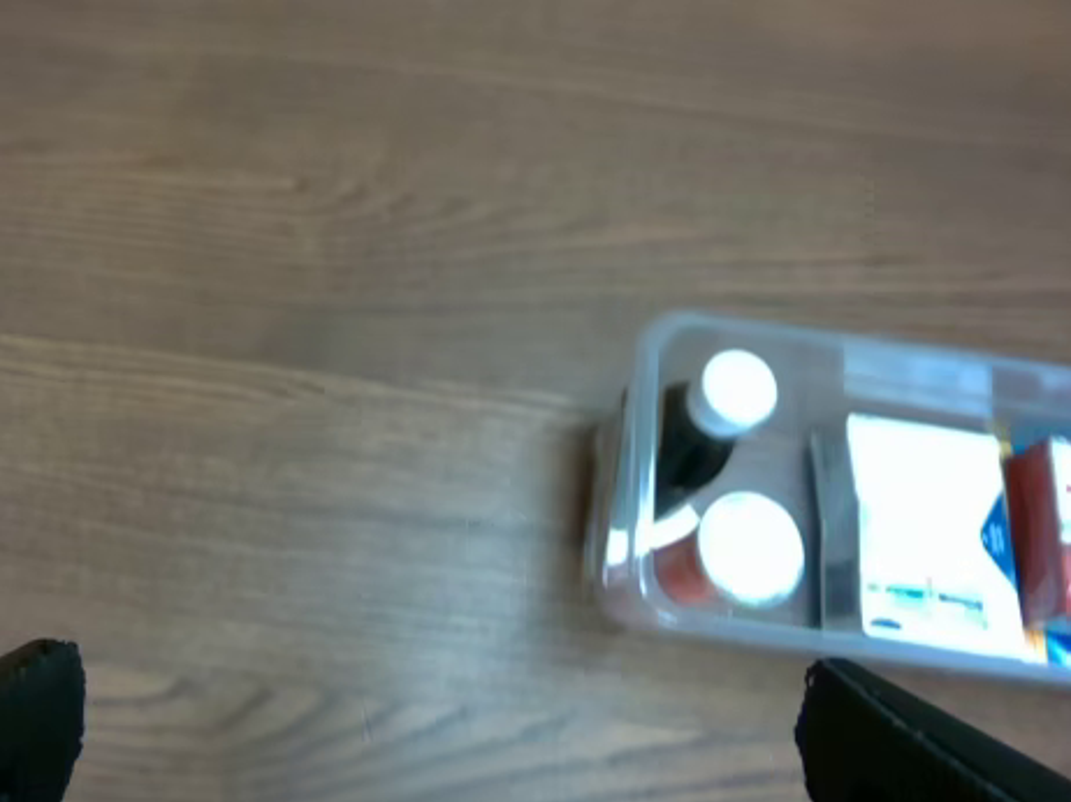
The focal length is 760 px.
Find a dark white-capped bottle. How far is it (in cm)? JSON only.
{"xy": [722, 404], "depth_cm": 28.8}
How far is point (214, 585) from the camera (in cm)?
36.4
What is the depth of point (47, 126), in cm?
44.1
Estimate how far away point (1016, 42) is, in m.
0.53
